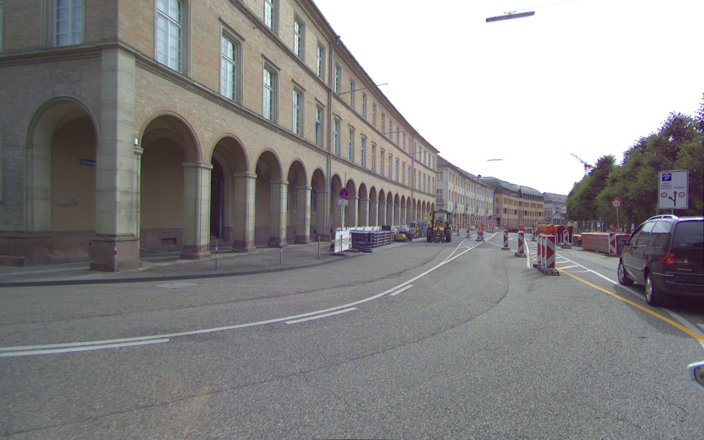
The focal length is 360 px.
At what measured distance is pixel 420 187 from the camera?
187 ft

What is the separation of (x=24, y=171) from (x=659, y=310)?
52.3ft

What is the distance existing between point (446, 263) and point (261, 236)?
43.4ft

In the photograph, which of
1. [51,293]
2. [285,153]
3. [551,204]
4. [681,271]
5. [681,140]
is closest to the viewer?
[681,271]

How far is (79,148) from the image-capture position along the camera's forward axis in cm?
1208

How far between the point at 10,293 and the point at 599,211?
5987 centimetres

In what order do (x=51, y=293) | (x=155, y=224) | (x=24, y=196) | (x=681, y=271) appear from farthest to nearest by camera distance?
1. (x=155, y=224)
2. (x=24, y=196)
3. (x=51, y=293)
4. (x=681, y=271)

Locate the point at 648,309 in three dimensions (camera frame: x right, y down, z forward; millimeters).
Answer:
(5357, 1518, 6579)

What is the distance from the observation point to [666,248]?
252 inches

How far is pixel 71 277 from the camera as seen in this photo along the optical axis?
8.59 metres

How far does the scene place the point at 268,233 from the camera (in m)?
19.0

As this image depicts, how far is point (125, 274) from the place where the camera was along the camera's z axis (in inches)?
356

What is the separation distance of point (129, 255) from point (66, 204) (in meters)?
3.68

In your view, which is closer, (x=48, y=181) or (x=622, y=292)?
(x=622, y=292)

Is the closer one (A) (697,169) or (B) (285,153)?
(B) (285,153)

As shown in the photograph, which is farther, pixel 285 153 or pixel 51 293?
pixel 285 153

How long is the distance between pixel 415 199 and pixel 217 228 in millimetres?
40383

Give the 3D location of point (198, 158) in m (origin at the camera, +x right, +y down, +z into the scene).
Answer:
(-5.61, -2.23, 13.01)

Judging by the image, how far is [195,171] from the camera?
12937 millimetres

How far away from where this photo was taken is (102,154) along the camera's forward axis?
32.3ft

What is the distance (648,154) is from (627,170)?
654 centimetres

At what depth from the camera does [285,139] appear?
63.5 feet

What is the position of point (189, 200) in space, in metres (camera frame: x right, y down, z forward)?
(-5.95, -0.76, 13.00)
